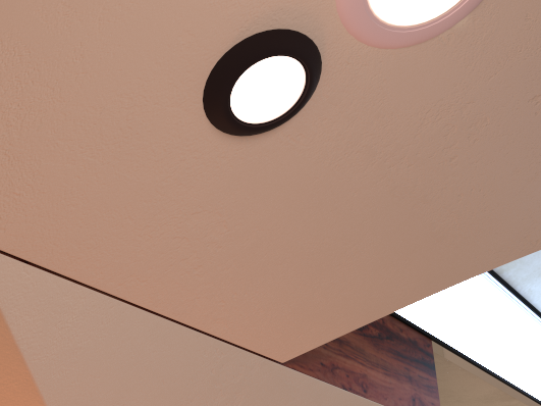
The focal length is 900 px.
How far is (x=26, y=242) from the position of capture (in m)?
1.65

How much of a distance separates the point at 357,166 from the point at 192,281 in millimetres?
436

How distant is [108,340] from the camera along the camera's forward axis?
190 centimetres

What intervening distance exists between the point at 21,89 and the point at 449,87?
918 millimetres

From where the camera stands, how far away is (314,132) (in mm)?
1843

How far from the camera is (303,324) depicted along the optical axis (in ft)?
7.64

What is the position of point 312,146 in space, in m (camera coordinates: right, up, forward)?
(0.08, 0.11, 1.87)

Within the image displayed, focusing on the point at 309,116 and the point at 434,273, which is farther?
the point at 434,273

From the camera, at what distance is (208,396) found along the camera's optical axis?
2.22 m

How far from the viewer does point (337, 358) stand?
8.97 feet

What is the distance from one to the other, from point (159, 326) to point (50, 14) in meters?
0.84

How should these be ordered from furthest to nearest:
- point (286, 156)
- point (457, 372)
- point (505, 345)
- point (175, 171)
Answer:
point (505, 345)
point (457, 372)
point (286, 156)
point (175, 171)

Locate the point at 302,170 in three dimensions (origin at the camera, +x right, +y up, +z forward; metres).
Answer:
(0.07, 0.07, 1.91)

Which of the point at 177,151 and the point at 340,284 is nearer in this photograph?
the point at 177,151

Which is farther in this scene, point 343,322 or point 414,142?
point 343,322

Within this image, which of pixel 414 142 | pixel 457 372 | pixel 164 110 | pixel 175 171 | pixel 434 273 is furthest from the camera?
pixel 457 372

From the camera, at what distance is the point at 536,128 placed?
2.20 meters

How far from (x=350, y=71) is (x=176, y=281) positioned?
57 centimetres

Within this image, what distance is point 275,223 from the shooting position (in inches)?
78.0

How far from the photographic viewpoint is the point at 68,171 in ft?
5.22

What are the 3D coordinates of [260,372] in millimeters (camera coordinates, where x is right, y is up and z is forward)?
(-26, -447, 2351)

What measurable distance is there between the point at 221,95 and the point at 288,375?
3.51ft

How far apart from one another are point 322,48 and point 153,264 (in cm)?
55
